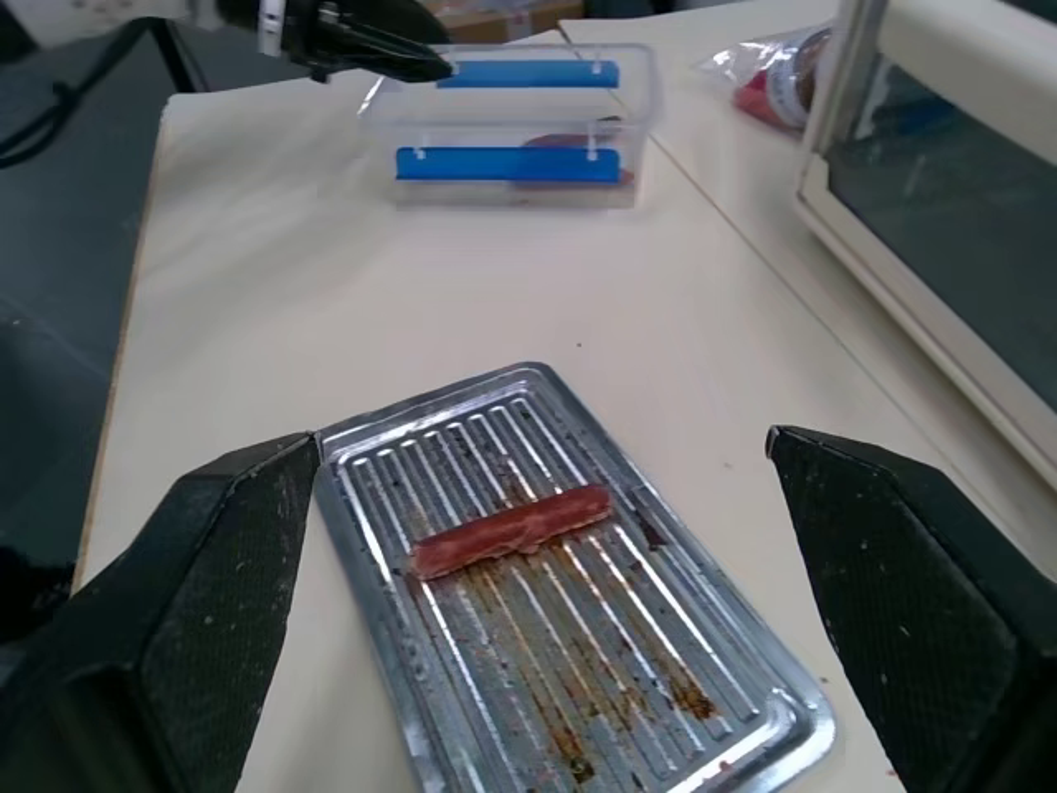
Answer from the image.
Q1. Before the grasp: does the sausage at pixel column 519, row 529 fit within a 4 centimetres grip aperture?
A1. yes

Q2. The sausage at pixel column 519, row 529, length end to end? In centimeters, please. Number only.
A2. 9.0

